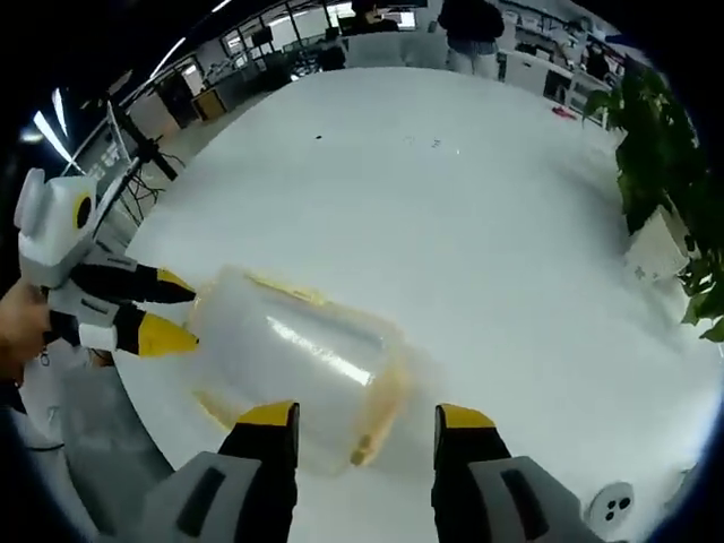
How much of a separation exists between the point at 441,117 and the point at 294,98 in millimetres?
476

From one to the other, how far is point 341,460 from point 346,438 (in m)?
0.02

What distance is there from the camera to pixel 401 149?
314 mm

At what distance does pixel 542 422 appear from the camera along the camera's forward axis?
146mm

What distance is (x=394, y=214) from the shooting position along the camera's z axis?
262 millimetres

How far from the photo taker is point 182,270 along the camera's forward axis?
0.990 feet

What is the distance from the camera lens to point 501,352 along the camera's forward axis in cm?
18.2

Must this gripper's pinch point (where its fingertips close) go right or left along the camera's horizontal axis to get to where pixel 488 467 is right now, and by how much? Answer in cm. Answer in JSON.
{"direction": "right", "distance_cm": 2.3}

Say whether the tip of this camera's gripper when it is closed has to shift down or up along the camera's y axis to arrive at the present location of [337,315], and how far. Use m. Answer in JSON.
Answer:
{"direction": "up", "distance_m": 0.033}

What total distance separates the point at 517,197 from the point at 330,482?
381mm

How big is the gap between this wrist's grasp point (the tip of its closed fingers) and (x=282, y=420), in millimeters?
61

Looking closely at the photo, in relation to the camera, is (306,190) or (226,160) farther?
(226,160)

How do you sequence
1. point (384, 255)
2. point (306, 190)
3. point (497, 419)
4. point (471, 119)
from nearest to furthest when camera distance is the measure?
point (497, 419)
point (384, 255)
point (306, 190)
point (471, 119)

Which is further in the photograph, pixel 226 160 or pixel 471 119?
pixel 226 160

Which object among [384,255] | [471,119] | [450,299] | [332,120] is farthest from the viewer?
[332,120]

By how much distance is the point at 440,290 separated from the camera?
217 mm

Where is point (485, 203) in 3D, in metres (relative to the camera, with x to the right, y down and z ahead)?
(0.149, -0.107, 0.249)

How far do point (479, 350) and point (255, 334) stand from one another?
0.22 m

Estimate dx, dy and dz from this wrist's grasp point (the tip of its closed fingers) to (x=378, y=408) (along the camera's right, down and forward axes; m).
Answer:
(0.001, 0.044, 0.057)

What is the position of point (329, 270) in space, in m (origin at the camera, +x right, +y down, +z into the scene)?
(-0.035, -0.021, 0.247)

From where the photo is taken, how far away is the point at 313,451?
176 mm

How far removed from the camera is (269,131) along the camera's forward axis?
1.436 feet

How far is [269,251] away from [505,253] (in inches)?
10.64

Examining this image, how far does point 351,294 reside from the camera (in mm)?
231

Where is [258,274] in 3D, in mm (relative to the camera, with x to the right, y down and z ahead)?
(-125, -20, 264)

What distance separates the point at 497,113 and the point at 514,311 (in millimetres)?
451

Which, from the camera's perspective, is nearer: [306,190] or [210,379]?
[210,379]
